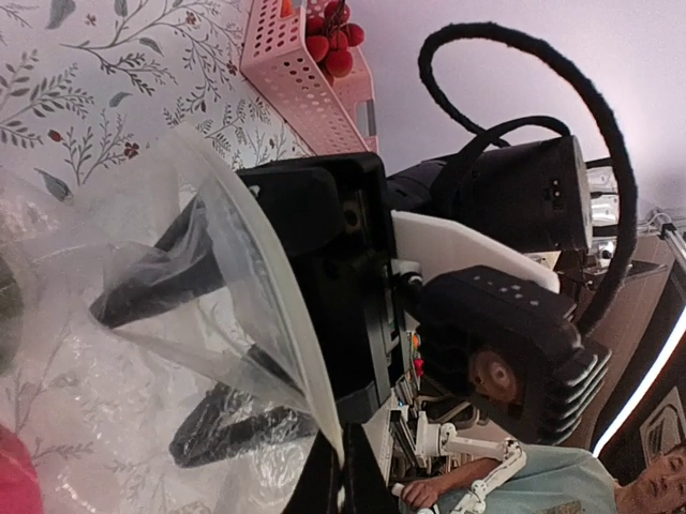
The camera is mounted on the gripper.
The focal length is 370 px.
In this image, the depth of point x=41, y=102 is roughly 14.8 cm.
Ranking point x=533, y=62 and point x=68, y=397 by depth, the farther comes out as point x=533, y=62.
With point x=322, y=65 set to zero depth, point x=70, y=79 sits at -28.7 cm.
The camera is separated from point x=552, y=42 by 51.4 cm.
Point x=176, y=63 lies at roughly 26.2 cm from the camera.
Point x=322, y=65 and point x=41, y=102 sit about 37.8 cm from each other.
